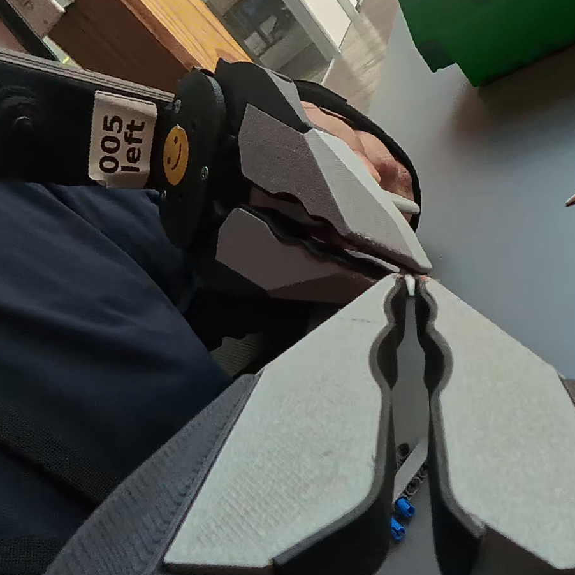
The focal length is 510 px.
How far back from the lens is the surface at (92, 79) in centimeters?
About 23.4 centimeters from the camera.
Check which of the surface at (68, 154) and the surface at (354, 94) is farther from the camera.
The surface at (354, 94) lies farther out.
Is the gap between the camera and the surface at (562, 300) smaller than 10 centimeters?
no
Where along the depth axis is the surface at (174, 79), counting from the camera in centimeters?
The surface at (174, 79) sits about 97.3 centimeters away.
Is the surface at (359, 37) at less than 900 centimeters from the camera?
yes
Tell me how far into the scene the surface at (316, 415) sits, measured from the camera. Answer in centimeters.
Maybe 8.7 centimeters.
